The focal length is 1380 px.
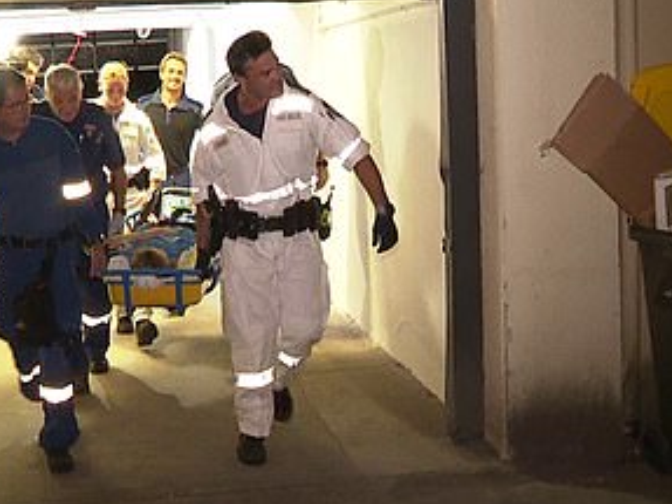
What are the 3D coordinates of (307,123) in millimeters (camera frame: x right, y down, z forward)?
(-129, -588, 6324)

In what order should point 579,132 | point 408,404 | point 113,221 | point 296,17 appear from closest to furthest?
point 579,132 < point 408,404 < point 113,221 < point 296,17

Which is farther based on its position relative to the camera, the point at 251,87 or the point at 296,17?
the point at 296,17

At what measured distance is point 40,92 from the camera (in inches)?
466

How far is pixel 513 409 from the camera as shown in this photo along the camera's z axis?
6.05m

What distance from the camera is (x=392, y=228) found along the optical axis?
626cm

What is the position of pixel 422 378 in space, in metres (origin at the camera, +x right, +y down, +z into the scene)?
(0.48, 0.70, 7.65)

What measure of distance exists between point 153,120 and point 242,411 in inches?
180

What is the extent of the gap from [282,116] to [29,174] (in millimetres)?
1184

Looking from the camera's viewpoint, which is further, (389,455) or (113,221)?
(113,221)

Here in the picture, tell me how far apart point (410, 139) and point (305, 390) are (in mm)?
1511

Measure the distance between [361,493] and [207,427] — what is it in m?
1.39

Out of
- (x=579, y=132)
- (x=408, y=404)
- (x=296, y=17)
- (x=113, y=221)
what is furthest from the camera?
(x=296, y=17)

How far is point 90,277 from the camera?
668 cm

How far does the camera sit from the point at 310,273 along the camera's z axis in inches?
253

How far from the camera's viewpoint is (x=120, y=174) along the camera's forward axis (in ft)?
28.0

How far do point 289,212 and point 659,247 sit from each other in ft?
5.42

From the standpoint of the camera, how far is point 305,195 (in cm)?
639

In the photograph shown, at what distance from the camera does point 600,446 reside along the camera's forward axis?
610cm

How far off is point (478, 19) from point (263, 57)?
0.96 meters

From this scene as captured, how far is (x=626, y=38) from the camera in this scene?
19.4 ft

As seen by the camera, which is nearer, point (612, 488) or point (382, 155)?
point (612, 488)

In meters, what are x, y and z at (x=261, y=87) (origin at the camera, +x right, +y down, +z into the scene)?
(-0.34, -0.74, 6.22)
